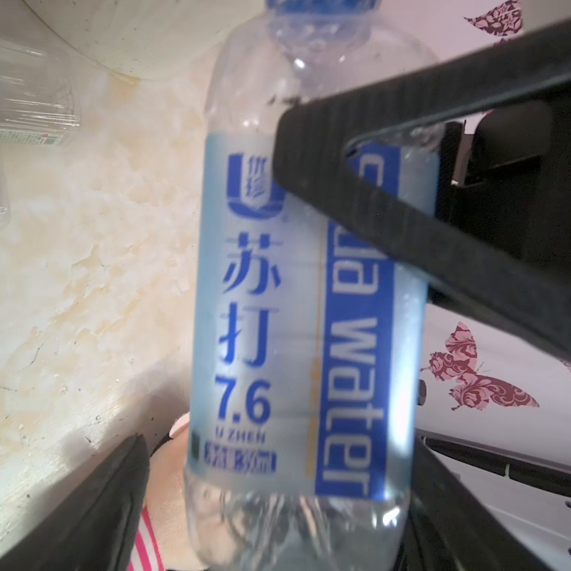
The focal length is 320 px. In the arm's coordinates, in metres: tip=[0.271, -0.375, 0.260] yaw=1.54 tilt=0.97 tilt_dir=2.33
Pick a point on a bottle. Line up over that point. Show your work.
Bottle: at (310, 314)
Where the gripper would land: (263, 456)
Gap right in the picture ≈ -0.013 m, after correcting for the viewing angle (in raw pixels, the point is right of the landing spot)
Gap up in the picture ≈ 0.038 m
Picture right, in the arm's axes = (cos(yaw), sin(yaw)) = (cos(1.54), sin(1.54)) = (0.031, 1.000)
Picture up, in the arm's axes = (-sin(yaw), cos(yaw)) = (-1.000, 0.031)
Move = gap right × picture right + gap up × picture up = -0.013 × (0.031, 1.000) + 0.038 × (-1.000, 0.031) = (-0.038, -0.012) m
Goal = tip + move = (0.271, -0.375) + (-0.038, -0.012) = (0.233, -0.387) m
Distance to move = √((-0.038)² + (-0.012)²) = 0.040 m
Lined up before moving (within 0.02 m)? 0.040 ≥ 0.02, so no
